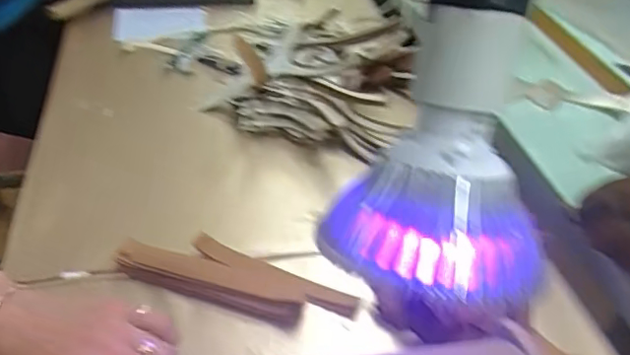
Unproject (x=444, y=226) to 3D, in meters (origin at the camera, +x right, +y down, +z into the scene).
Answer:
(0.046, 0.017, 0.196)

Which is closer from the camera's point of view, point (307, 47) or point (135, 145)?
point (135, 145)

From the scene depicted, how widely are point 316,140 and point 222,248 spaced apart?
19.7 cm

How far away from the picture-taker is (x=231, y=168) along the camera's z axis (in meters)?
0.641

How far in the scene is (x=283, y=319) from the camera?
0.481 meters

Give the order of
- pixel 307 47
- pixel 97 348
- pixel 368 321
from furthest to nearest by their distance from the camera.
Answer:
pixel 307 47, pixel 368 321, pixel 97 348

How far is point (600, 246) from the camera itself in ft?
1.730

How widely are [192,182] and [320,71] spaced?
19.8 centimetres

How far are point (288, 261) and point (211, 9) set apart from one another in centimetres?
51.2

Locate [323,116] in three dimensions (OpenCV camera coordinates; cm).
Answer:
(1.0, -7.3, 66.9)

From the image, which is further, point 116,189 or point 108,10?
point 108,10

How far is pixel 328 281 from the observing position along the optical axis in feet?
1.715

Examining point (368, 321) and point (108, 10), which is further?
point (108, 10)

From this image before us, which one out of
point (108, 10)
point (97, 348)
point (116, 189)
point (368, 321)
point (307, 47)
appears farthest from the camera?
point (108, 10)

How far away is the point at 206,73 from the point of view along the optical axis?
0.777 meters

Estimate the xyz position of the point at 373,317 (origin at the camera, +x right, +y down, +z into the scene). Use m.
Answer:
(0.053, 0.125, 0.500)

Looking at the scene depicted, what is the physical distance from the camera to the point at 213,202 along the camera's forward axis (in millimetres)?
620

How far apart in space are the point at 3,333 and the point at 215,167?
34.3cm

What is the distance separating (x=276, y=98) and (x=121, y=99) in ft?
0.673

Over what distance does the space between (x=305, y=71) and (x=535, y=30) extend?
0.323 metres

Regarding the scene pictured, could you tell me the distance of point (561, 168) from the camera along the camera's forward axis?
79.0 cm

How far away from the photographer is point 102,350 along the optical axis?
12.04 inches

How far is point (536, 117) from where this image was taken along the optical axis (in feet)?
2.477
